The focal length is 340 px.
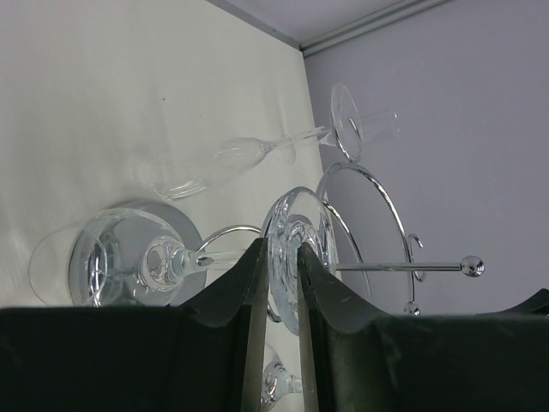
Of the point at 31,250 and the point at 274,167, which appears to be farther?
the point at 274,167

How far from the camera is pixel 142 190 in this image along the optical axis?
1.199ft

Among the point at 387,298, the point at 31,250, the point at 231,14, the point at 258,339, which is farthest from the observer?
the point at 387,298

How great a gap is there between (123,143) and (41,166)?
0.283 feet

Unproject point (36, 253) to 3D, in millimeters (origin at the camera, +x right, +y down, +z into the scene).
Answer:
(-199, 39, 272)

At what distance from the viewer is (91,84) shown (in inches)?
13.00

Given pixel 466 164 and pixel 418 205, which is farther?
pixel 418 205

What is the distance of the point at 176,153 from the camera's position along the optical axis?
413 mm

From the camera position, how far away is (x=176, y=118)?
420 millimetres

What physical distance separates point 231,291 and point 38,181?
10.78 inches

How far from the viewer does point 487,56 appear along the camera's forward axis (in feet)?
2.14

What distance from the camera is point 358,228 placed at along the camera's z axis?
831 millimetres

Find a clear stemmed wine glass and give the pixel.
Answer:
(300, 215)

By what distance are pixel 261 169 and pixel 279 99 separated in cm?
17.0

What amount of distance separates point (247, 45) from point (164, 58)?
0.690 feet

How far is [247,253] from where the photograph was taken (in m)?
0.12

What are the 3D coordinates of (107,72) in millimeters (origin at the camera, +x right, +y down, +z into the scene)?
(-179, -140, 347)

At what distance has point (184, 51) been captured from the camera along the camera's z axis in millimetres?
448
